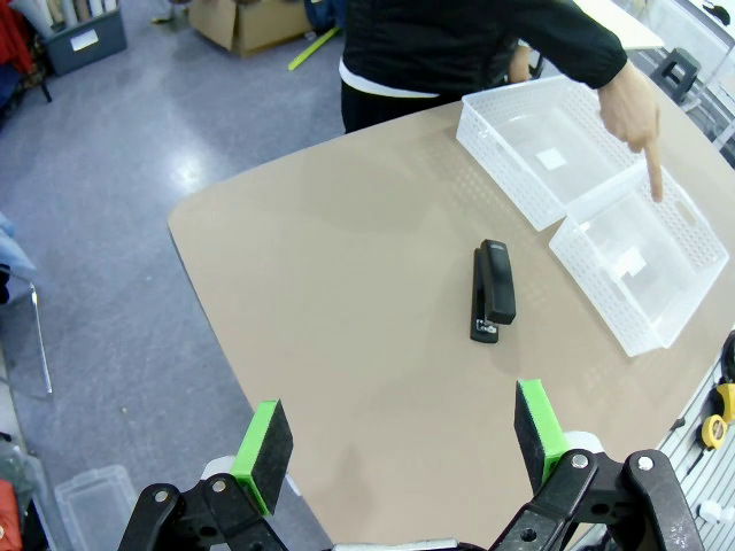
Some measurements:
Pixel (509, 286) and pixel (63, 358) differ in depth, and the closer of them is pixel (509, 286).
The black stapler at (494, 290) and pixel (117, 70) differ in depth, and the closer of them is the black stapler at (494, 290).
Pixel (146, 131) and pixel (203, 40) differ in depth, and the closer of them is pixel (146, 131).
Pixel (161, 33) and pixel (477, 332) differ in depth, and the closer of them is pixel (477, 332).
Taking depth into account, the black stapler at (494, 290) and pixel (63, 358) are 1.45 meters apart.
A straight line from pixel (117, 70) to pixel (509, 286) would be 2.49 meters long.
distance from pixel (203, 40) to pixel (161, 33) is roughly 0.35 meters
